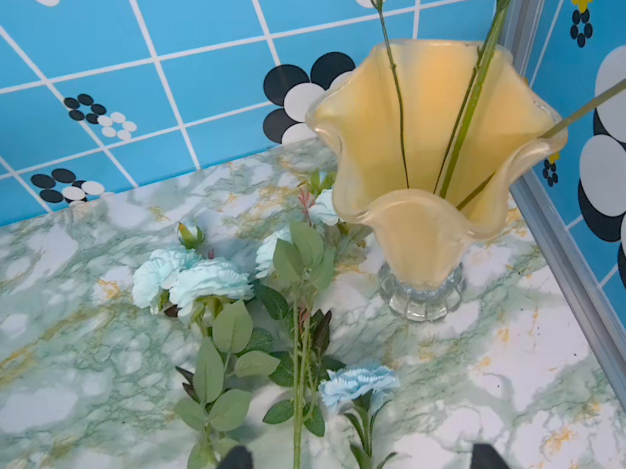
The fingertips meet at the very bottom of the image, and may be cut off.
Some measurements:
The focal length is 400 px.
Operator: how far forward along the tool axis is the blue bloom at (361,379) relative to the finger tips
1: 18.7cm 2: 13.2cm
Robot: 1
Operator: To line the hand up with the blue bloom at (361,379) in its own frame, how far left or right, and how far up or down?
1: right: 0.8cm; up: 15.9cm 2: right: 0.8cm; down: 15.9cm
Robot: 2
